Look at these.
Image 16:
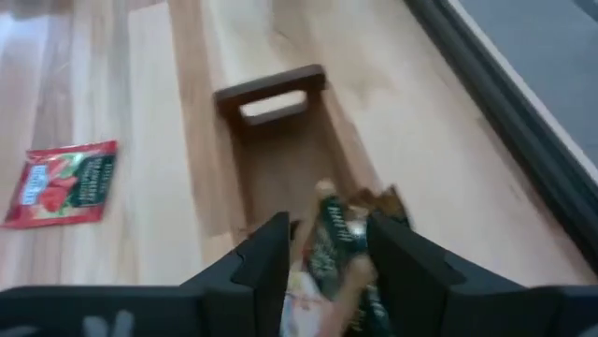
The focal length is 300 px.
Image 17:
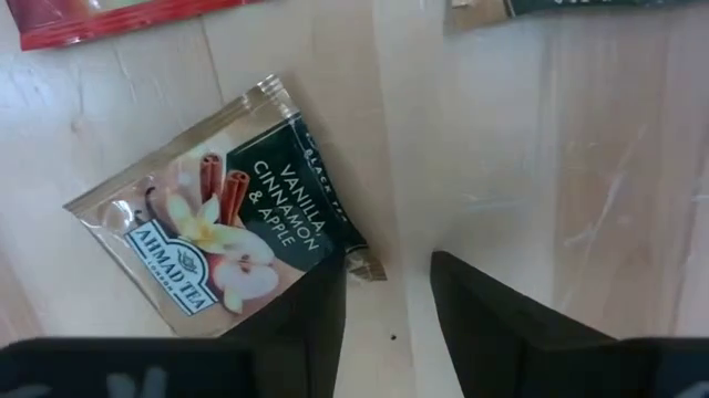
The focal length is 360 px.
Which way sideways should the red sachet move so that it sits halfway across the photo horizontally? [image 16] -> right
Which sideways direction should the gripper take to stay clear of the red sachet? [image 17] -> right
